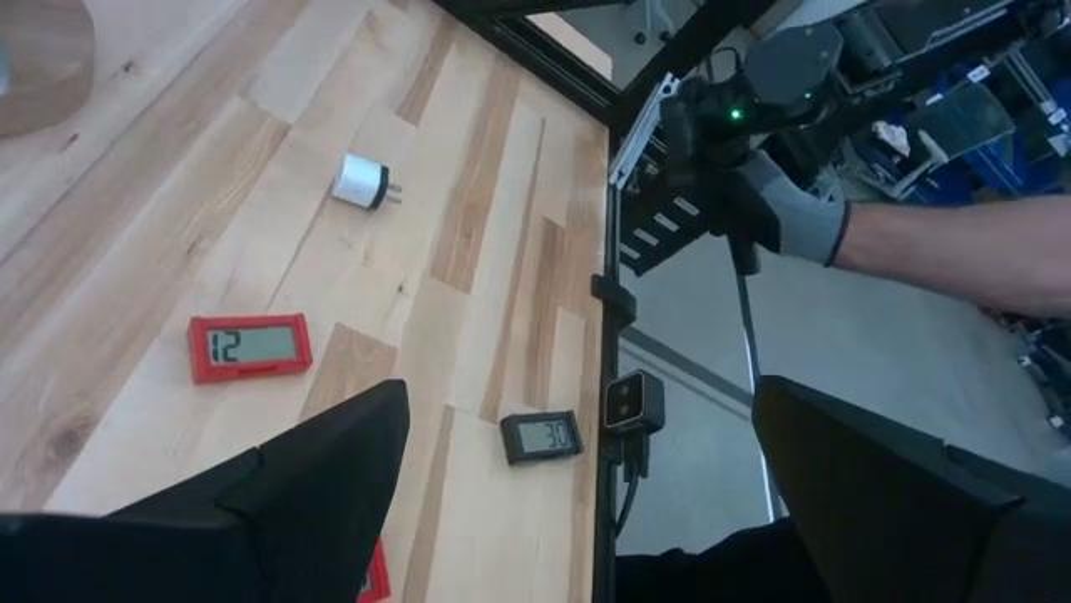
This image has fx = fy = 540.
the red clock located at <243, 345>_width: 1.4 in
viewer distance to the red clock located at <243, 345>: 12.5 in
